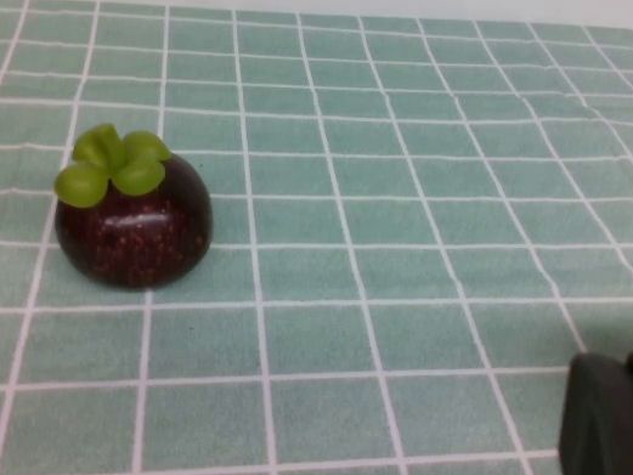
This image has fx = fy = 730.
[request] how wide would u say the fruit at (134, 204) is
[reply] Roughly 65 mm.
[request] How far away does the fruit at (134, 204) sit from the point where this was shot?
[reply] Roughly 311 mm.
